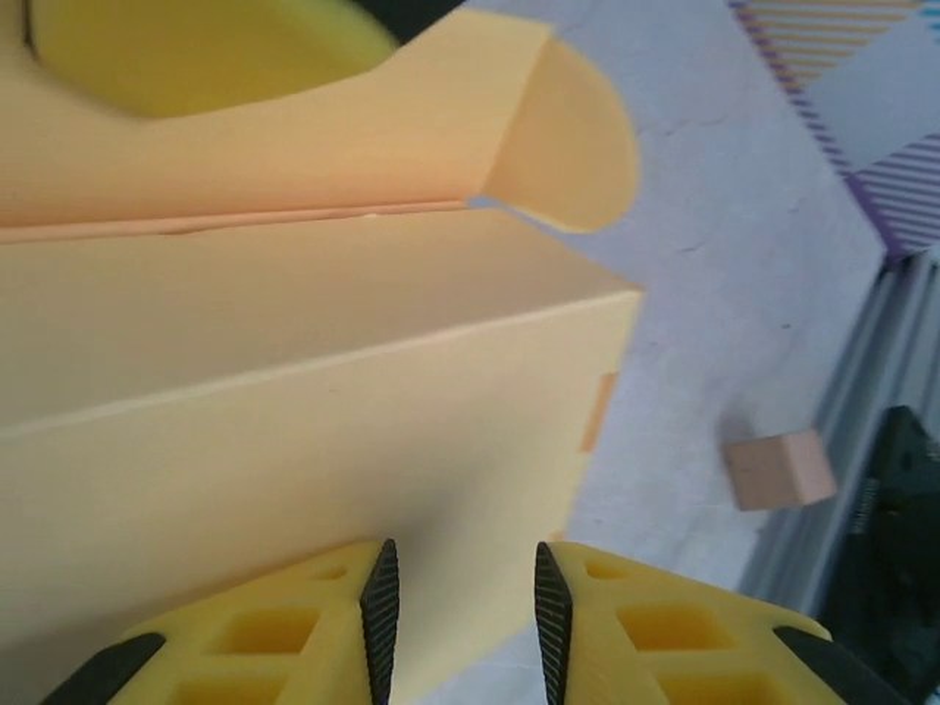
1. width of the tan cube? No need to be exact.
Best guess: 0.03 m.
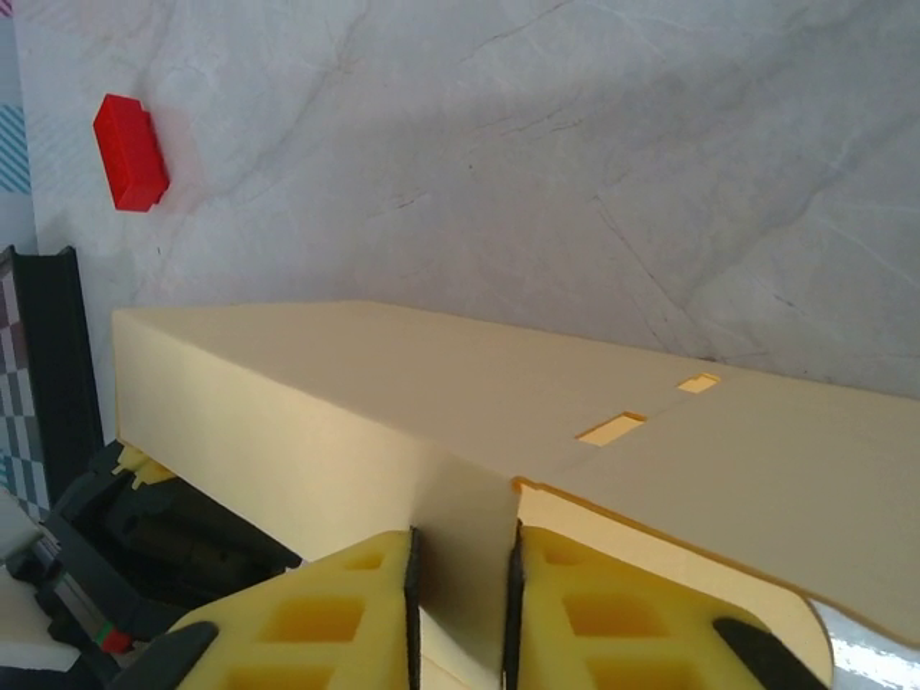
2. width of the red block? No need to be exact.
Best guess: 0.04 m.
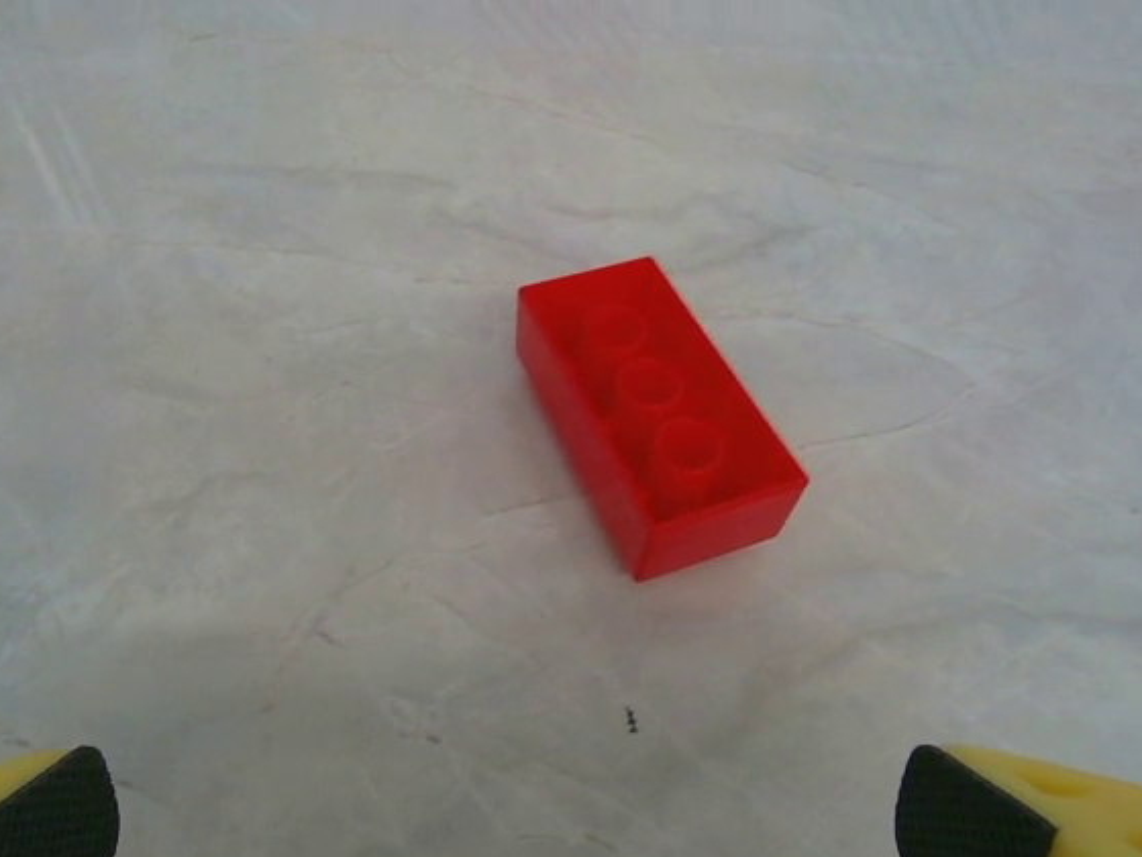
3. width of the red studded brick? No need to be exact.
Best guess: 0.04 m.
